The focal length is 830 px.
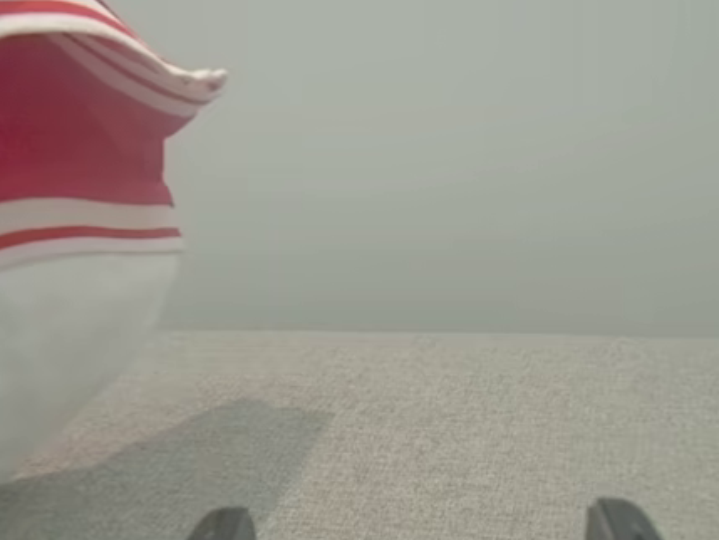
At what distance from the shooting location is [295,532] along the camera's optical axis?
249 millimetres

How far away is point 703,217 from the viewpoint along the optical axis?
569 millimetres

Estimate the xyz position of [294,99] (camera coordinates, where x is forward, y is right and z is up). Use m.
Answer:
(0.625, -0.047, 0.121)

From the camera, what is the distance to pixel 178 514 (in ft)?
0.879

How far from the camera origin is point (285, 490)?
271 mm

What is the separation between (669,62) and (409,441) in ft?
1.186

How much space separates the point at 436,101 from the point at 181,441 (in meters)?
0.356

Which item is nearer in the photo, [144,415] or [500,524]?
[500,524]

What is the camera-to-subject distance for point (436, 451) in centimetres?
28.1

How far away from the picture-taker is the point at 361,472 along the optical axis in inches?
10.82

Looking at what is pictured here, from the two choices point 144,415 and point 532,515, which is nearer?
point 532,515

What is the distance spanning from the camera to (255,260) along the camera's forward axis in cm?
69.8

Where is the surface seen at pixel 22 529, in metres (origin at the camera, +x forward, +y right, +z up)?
(0.276, -0.114, -0.088)

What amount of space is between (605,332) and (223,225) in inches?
12.51

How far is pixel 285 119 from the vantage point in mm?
634

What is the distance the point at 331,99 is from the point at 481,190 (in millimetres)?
126

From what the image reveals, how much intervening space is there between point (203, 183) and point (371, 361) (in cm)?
36.5

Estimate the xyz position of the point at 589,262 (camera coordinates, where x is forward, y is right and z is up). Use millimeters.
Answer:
(608, 169, 5)

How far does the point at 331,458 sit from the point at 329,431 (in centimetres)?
1.7

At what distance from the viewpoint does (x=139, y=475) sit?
0.295 meters
